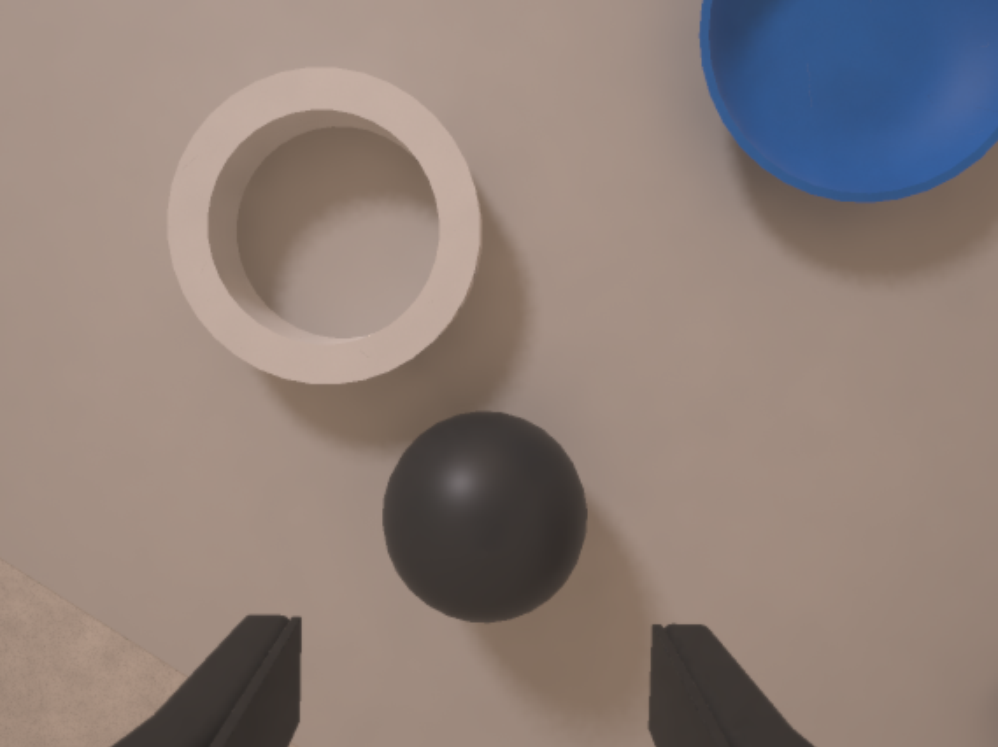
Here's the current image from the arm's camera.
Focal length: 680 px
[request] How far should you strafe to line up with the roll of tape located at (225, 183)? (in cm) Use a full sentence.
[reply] The lateral shift required before the jaws line up with the roll of tape located at (225, 183) is 8.6 cm to the left.
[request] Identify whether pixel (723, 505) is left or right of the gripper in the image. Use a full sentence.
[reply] Horizontally, pixel (723, 505) is offset from the gripper to the right.
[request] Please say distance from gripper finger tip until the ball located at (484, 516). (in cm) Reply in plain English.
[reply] Distance from the fingertips to the ball located at (484, 516): 7.6 cm.
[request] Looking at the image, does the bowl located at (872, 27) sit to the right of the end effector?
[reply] Yes.
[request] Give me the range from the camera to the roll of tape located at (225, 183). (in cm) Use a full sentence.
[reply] The roll of tape located at (225, 183) lies at roughly 22.6 cm from the camera.
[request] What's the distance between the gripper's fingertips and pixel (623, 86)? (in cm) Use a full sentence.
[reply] Right now, pixel (623, 86) is 19.8 cm from the gripper tips.
